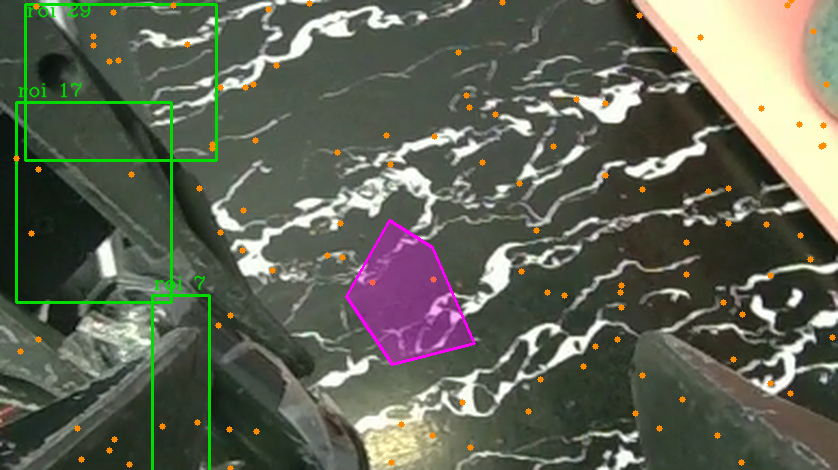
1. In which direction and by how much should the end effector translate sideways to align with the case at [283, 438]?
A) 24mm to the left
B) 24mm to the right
A
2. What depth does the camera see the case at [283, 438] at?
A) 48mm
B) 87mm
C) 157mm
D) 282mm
C
